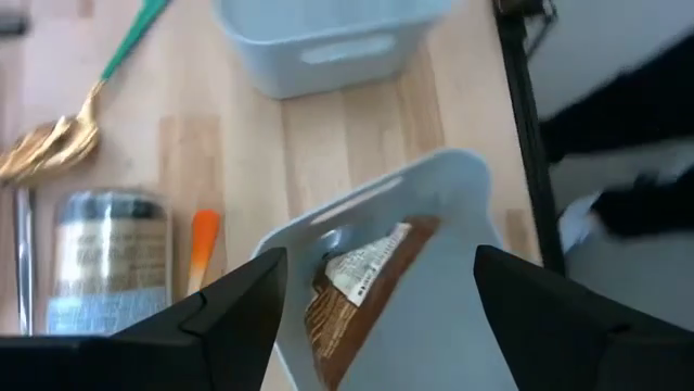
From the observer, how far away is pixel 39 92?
0.24 m

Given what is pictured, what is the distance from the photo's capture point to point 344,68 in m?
0.23

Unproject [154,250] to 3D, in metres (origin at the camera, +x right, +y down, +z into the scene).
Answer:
(-0.110, 0.029, 0.196)

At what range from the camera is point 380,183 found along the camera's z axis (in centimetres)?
17.9

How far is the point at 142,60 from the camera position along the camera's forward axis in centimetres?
25.4

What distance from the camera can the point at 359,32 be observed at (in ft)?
0.64

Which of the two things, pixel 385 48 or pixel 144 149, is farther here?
pixel 144 149

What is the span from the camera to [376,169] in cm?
26.2

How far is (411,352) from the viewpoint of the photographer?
240mm

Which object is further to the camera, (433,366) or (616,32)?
(616,32)

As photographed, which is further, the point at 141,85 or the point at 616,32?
the point at 616,32

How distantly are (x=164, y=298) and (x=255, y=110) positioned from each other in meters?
0.14

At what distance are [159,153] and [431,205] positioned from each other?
0.19 metres

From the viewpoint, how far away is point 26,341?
0.04 meters

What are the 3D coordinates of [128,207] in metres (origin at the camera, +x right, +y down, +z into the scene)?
(-0.119, 0.005, 0.188)

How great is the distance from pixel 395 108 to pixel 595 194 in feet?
4.00

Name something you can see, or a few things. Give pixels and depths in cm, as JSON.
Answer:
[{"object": "brown food packet", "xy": [363, 288], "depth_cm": 14.3}, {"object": "pale bin", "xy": [466, 185], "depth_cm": 20.3}]

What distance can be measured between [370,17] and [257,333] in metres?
0.27
